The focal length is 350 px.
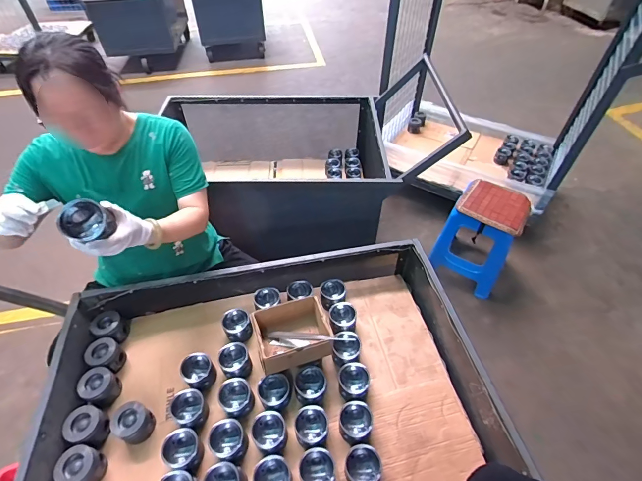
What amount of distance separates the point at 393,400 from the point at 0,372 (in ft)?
5.809

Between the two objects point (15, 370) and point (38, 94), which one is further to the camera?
point (15, 370)

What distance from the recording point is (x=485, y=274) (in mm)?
1663

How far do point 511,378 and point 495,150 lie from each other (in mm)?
1302

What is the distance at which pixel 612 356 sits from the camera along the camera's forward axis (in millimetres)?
1395

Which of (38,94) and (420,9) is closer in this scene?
(38,94)

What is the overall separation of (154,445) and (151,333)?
32.8 centimetres

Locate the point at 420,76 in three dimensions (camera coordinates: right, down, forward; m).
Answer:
(0.628, -1.036, 2.229)

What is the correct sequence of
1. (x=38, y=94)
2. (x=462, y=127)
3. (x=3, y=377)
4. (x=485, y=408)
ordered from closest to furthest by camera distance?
1. (x=38, y=94)
2. (x=485, y=408)
3. (x=462, y=127)
4. (x=3, y=377)

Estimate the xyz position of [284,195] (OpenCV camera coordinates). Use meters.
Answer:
(-0.155, -0.191, 1.504)

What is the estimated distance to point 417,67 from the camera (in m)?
1.727

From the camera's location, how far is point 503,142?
2111 mm

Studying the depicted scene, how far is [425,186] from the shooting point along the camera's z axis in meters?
2.090

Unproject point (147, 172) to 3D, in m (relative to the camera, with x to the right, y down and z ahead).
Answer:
(-0.482, -0.190, 0.981)

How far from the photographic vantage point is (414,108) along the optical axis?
7.913 feet

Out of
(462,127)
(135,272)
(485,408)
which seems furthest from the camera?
(462,127)

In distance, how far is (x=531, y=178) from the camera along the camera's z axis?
6.282 feet

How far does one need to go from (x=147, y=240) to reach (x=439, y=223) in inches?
69.36

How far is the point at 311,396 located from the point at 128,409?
1.539 feet

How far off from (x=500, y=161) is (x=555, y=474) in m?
1.550

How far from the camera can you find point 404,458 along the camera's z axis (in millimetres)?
850

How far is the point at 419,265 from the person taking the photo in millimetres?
1138

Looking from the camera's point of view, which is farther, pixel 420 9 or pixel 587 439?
pixel 420 9
